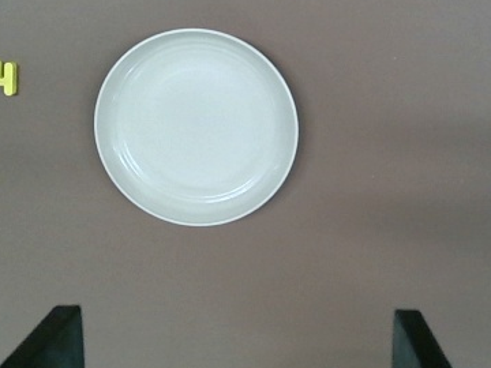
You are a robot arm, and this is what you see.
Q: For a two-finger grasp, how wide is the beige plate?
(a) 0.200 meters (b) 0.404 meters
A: a
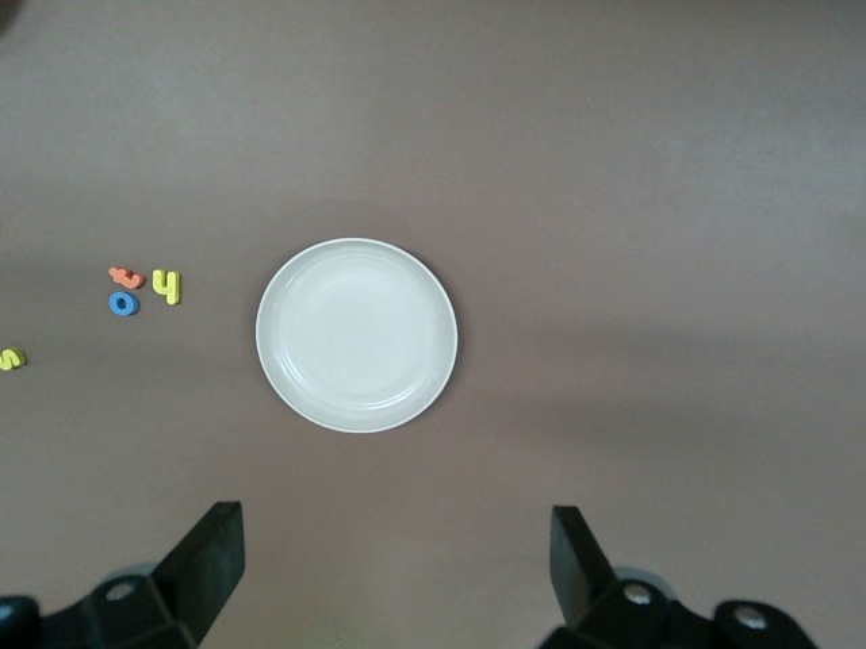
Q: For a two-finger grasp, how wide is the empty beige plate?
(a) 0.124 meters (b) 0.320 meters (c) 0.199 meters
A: c
